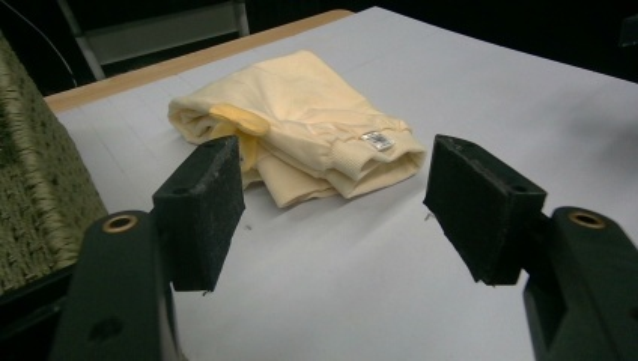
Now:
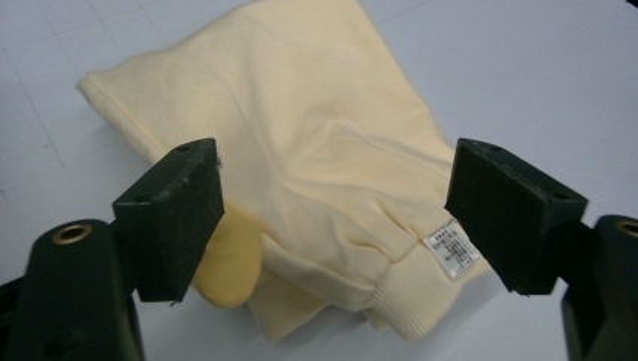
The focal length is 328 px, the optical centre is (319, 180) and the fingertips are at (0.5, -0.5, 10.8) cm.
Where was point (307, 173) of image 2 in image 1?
[294, 122]
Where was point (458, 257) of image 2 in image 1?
[381, 141]
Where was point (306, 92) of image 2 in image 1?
[291, 94]
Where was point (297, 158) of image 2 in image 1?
[288, 119]
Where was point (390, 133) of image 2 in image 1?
[342, 109]
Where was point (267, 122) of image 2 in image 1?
[271, 105]
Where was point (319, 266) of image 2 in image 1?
[300, 138]
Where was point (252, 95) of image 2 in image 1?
[261, 93]
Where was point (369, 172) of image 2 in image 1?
[329, 118]
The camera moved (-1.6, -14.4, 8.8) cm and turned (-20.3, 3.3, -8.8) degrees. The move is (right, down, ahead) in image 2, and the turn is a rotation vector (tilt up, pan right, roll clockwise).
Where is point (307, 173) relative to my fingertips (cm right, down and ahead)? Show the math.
Match in image 1: (294, 122)
Lens distortion: small
With the camera's turn undone = (294, 122) rotated by (20.3, -3.3, 8.8) degrees = (290, -18)
Parallax in y = -18 - 173 = -191 px
Pixels from centre = -18 - 180 = -198 px
Depth = (focal length × move down - pixels from centre × move ahead) / parallax = (328 × (-14.4) - (-198) × 8.8) / (-191) = (-4723.2 - (-1742.4)) / (-191) = -2980.8 / (-191) = 15.6 cm
Right of the camera = (x - centre x) × depth / focal length = (307 - 319) × 15.6 / 328 = -0.6 cm
Down from the camera = (y - centre y) × depth / focal length = (173 - 180) × 15.6 / 328 = -0.3 cm
From the fingertips = (right, down, depth) - fingertips = (-0.6, -0.3, 15.6) - (0.5, -0.5, 10.8) = (-1.1, 0.2, 4.8) cm
Is that point where the fingertips would close? no
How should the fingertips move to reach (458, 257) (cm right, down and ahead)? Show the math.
Match in image 1: (381, 141)
Lens distortion: small
With the camera's turn undone = (381, 141) rotated by (20.3, -3.3, 8.8) degrees = (382, 24)
Parallax in y = 24 - 257 = -233 px
Pixels from centre = 24 - 180 = -156 px
Depth = (focal length × move down - pixels from centre × move ahead) / parallax = (328 × (-14.4) - (-156) × 8.8) / (-233) = (-4723.2 - (-1372.8)) / (-233) = -3350.4 / (-233) = 14.4 cm
Right of the camera = (x - centre x) × depth / focal length = (458 - 319) × 14.4 / 328 = 6.1 cm
Down from the camera = (y - centre y) × depth / focal length = (257 - 180) × 14.4 / 328 = 3.4 cm
From the fingertips = (right, down, depth) - fingertips = (6.1, 3.4, 14.4) - (0.5, -0.5, 10.8) = (5.6, 3.9, 3.6) cm
Is that point where the fingertips would close? no
